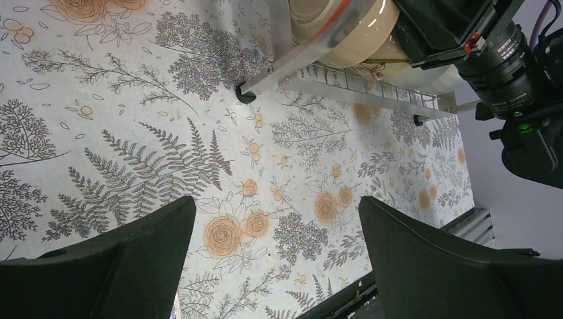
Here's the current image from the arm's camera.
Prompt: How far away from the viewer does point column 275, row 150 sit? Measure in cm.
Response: Roughly 33.2 centimeters.

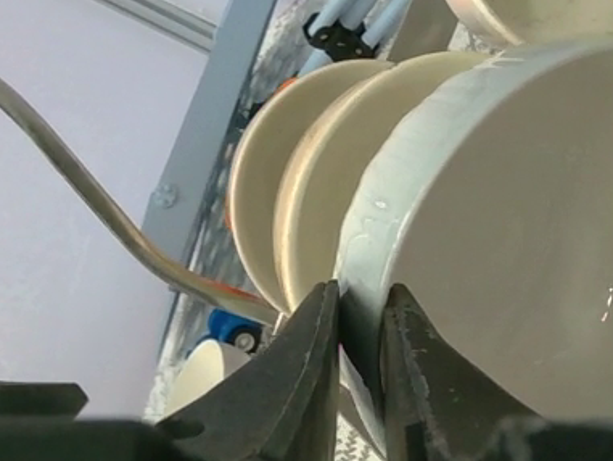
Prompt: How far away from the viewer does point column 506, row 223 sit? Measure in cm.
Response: Roughly 16.0 centimeters.

